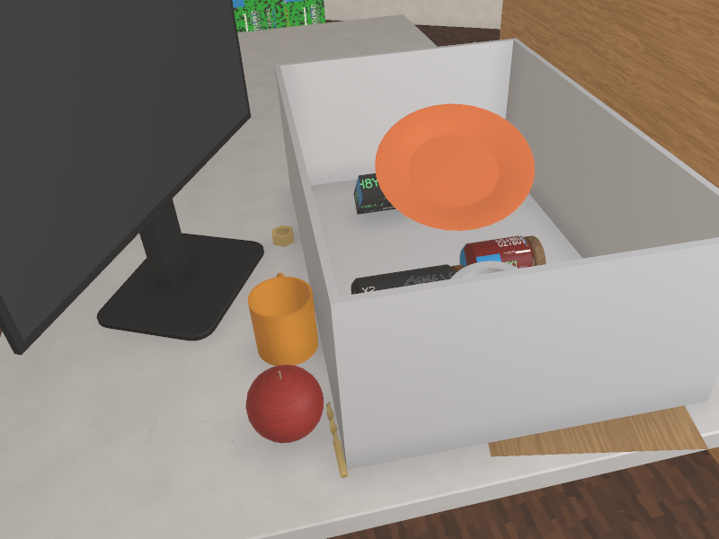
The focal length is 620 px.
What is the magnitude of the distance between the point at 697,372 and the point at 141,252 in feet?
2.529

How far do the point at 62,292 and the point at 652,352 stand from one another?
1.960ft

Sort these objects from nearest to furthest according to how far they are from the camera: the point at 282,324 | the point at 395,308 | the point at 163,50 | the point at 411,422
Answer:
the point at 395,308 < the point at 411,422 < the point at 282,324 < the point at 163,50

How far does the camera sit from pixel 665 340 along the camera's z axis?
600mm

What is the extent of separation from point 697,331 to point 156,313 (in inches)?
25.18

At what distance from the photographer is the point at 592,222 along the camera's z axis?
844 mm

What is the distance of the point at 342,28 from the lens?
1.877 m

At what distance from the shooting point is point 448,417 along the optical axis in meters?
0.608

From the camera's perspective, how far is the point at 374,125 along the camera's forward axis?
3.452 ft

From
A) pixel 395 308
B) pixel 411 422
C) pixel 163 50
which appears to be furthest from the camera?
pixel 163 50

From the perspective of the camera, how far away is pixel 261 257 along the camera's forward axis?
3.037ft

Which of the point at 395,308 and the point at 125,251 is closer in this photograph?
the point at 395,308

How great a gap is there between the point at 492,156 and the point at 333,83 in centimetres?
28.1

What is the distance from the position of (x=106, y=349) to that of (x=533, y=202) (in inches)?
26.94

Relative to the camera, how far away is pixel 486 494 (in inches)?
24.22

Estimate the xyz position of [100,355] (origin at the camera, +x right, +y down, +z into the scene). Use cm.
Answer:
(-32.7, 10.8, 77.9)

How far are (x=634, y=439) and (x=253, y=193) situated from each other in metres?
0.723

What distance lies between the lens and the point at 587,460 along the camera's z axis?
0.622m

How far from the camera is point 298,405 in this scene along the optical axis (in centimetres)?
61.7

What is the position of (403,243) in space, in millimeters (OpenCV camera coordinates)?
(68, -39, 938)

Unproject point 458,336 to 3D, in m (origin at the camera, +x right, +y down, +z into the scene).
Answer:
(0.087, 0.059, 0.544)

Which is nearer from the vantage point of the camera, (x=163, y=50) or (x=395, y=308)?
(x=395, y=308)
